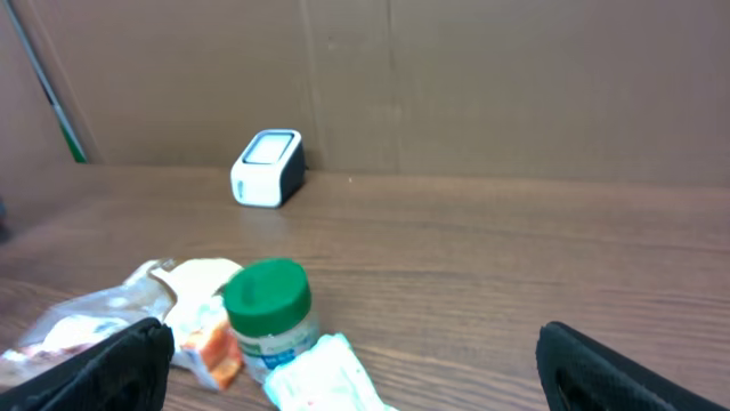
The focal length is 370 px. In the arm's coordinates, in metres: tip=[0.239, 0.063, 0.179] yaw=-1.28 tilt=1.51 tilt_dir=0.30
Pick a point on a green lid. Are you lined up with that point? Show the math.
Green lid: pixel (267, 295)
Going straight down, the gripper lands: below the picture
Offset right in the picture ≈ -0.082 m
Offset up in the picture ≈ 0.142 m
Picture right, in the arm's axes = (cos(yaw), sin(yaw)) = (cos(-1.28), sin(-1.28)) = (0.287, -0.958)
Picture up, in the arm's axes = (-sin(yaw), cos(yaw)) = (0.958, 0.287)
Move = offset right × picture right + offset up × picture up = -0.082 × (0.287, -0.958) + 0.142 × (0.958, 0.287) = (0.113, 0.119) m
Goal = tip + move = (0.239, 0.063) + (0.113, 0.119) = (0.352, 0.182) m
Length of the move = √(0.113² + 0.119²) = 0.164 m
Lined up (within 0.02 m)? 0.164 ≥ 0.02, so no
